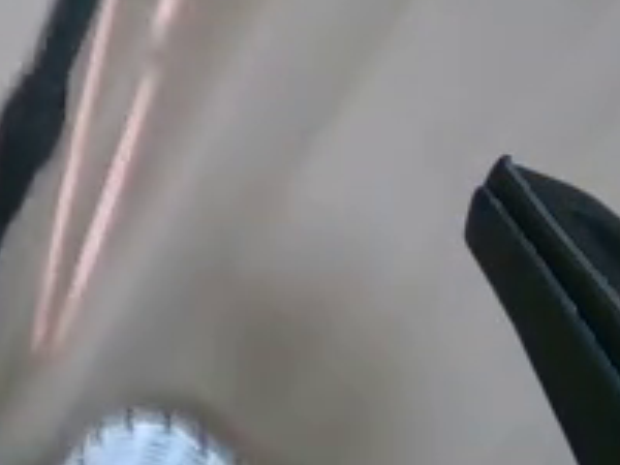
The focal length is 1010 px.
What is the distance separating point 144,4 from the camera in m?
0.717

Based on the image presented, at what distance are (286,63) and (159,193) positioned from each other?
0.179 metres

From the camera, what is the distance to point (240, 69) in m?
0.775

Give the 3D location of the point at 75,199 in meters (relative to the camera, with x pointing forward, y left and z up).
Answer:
(0.883, 0.206, 0.029)

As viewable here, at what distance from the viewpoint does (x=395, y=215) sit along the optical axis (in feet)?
3.024

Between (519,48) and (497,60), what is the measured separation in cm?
1.6

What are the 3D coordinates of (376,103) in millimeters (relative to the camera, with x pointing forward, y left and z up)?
(812, -47, 98)

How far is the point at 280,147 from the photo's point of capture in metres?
0.842

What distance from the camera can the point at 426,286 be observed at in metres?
1.002

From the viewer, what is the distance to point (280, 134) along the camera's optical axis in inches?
32.75

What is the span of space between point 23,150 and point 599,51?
471 mm

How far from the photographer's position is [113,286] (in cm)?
98.8

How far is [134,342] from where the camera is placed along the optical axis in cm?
105.9

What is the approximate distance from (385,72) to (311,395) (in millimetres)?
461

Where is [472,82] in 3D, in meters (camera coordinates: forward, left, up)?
(0.801, -0.114, 0.111)

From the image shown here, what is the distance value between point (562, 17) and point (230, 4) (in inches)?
8.90

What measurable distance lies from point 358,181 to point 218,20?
0.694ft

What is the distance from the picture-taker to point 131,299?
3.279ft
